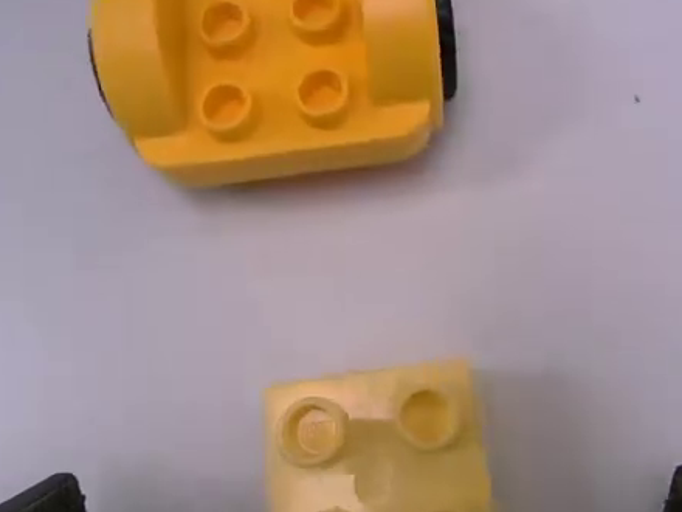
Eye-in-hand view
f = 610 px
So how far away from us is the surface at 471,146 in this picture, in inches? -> Estimated at 4.6 in.
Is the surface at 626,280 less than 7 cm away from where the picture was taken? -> no
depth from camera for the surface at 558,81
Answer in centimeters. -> Depth: 11.8 cm.
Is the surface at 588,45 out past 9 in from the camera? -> no
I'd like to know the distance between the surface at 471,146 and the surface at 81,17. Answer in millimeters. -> roughly 93 mm
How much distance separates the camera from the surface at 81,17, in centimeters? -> Its depth is about 14.2 cm.
